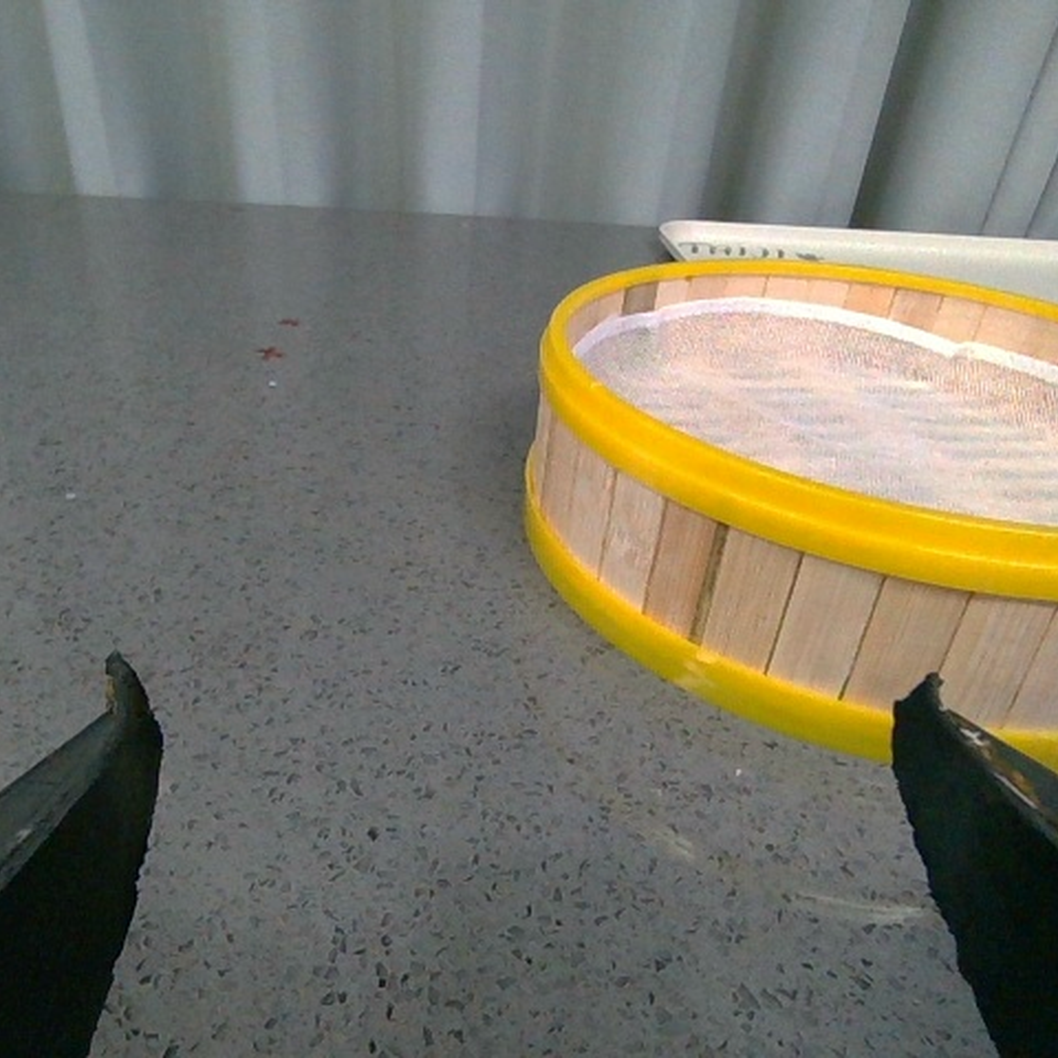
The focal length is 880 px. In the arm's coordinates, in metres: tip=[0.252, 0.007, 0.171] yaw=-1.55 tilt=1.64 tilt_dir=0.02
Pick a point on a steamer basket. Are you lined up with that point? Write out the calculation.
Steamer basket: pixel (796, 600)
Going straight down, the gripper lands: below the image
Offset right in the image: about 0.076 m
Offset up in the image: about 0.094 m
Image right, in the arm's axes = (cos(yaw), sin(yaw)) = (cos(-1.55), sin(-1.55)) = (0.021, -1.000)
Image up, in the arm's axes = (-sin(yaw), cos(yaw)) = (1.000, 0.021)
Move = offset right * image right + offset up * image up = 0.076 * (0.021, -1.000) + 0.094 * (1.000, 0.021) = (0.096, -0.074) m
Target = tip + move = (0.252, 0.007) + (0.096, -0.074) = (0.348, -0.067) m
Distance to move = sqrt(0.096^2 + (-0.074)^2) = 0.121 m
Lined up (within 0.02 m)? 0.121 >= 0.02, so no
